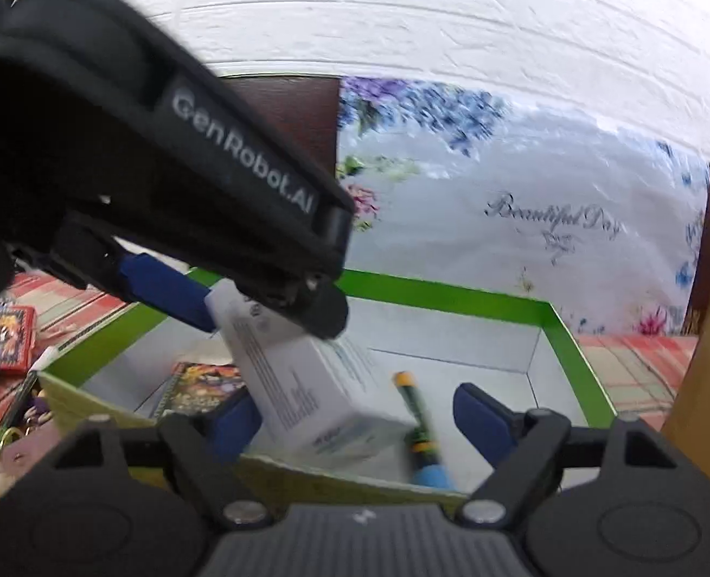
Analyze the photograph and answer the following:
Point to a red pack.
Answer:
(10,339)

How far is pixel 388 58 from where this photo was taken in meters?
0.365

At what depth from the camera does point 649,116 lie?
35.2cm

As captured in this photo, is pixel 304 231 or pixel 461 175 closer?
pixel 304 231

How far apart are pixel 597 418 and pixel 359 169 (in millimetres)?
300

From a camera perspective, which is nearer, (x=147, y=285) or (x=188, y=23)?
(x=147, y=285)

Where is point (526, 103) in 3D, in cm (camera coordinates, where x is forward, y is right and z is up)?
(35.2, 17.3, 18.9)

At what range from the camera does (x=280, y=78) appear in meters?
0.365

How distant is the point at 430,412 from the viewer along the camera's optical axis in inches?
9.90

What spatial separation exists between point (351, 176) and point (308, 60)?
0.449ft

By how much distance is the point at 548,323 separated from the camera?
0.271m

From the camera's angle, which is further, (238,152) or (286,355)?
(286,355)

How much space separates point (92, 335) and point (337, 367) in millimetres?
149

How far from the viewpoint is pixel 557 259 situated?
0.389 metres

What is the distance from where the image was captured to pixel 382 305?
31.0 centimetres

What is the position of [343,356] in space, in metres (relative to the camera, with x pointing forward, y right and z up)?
(0.126, -0.004, -0.021)

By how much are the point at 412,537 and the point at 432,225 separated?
0.360 metres

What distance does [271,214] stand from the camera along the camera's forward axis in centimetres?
7.5
